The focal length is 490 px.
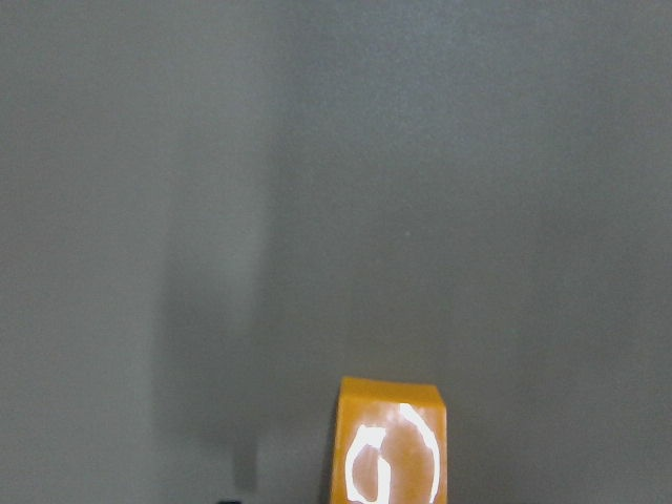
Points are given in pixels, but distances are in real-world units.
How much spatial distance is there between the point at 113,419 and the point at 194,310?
4.7cm

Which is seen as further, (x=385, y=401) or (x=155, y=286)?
(x=155, y=286)

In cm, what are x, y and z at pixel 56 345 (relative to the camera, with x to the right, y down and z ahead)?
(-9.5, 3.2, 16.4)

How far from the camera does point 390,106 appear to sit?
156mm

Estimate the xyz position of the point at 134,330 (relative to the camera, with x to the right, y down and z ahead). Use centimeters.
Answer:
(-6.8, 2.7, 16.3)

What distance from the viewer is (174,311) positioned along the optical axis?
6.36 inches

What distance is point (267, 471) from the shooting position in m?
0.162

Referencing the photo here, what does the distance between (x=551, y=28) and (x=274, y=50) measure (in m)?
0.088

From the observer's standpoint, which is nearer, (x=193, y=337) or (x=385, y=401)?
(x=385, y=401)

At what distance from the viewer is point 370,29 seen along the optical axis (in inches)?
6.10

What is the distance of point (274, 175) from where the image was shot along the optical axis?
0.158 m

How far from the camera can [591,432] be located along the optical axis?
157mm

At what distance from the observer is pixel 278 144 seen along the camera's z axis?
158 mm

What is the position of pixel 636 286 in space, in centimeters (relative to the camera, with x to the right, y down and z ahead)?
(9.5, 1.1, 15.4)

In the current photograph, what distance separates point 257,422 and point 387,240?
74mm

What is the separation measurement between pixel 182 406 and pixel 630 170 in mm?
164

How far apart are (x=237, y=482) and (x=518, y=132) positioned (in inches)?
5.78

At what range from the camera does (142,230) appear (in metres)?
0.161

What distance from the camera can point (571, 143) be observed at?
0.153 m

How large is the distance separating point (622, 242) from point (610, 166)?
0.024 m
